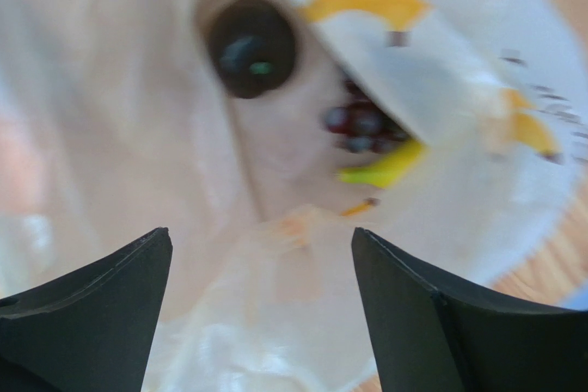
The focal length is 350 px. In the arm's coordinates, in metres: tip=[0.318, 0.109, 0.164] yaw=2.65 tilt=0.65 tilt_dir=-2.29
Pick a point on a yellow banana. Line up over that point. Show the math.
Yellow banana: pixel (381, 175)
Going straight down, the gripper lands at: (233, 172)
Gap right in the image ≈ 0.119 m
Gap up in the image ≈ -0.003 m
Image right, in the arm's axes = (cos(yaw), sin(yaw)) = (cos(2.65), sin(2.65)) = (-0.882, 0.472)
Image up, in the arm's axes = (-sin(yaw), cos(yaw)) = (-0.472, -0.882)
Move = gap right × image right + gap up × image up = 0.119 × (-0.882, 0.472) + (-0.003) × (-0.472, -0.882) = (-0.104, 0.059) m
Goal = tip + move = (0.318, 0.109) + (-0.104, 0.059) = (0.214, 0.168) m
Length of the move = √((-0.104)² + 0.059²) = 0.120 m
Already lined up (within 0.02 m)? 0.120 ≥ 0.02, so no
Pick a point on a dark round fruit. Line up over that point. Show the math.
Dark round fruit: pixel (252, 45)
Going straight down, the gripper lands at: (233, 172)
Gap right in the image ≈ 0.011 m
Gap up in the image ≈ 0.090 m
Image right, in the arm's axes = (cos(yaw), sin(yaw)) = (cos(2.65), sin(2.65)) = (-0.882, 0.472)
Image up, in the arm's axes = (-sin(yaw), cos(yaw)) = (-0.472, -0.882)
Move = gap right × image right + gap up × image up = 0.011 × (-0.882, 0.472) + 0.090 × (-0.472, -0.882) = (-0.052, -0.074) m
Goal = tip + move = (0.318, 0.109) + (-0.052, -0.074) = (0.266, 0.035) m
Length of the move = √((-0.052)² + (-0.074)²) = 0.090 m
Already lined up (within 0.02 m)? 0.090 ≥ 0.02, so no
